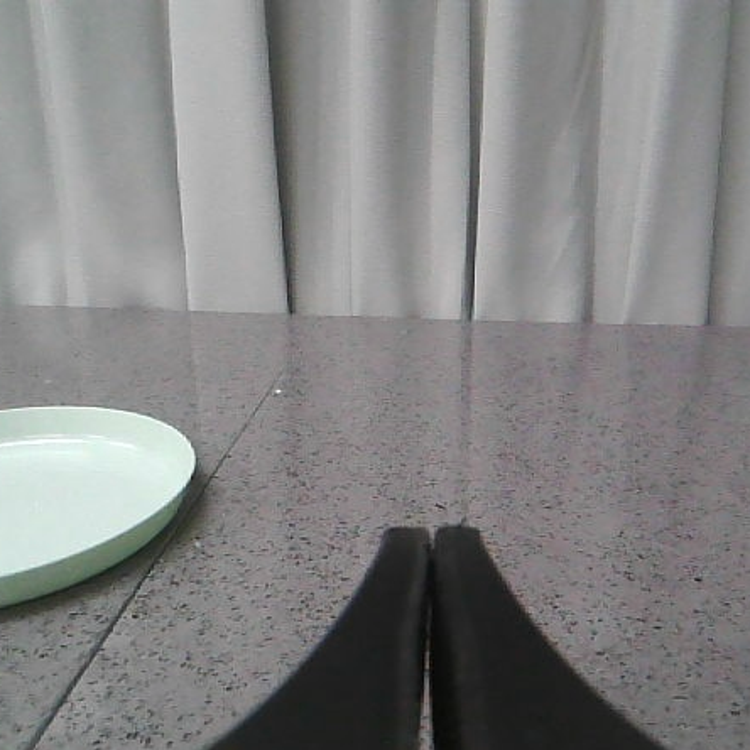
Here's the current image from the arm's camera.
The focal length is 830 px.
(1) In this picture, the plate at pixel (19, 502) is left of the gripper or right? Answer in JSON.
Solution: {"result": "left"}
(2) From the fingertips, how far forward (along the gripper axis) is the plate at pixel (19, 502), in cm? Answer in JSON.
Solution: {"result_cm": 26.8}
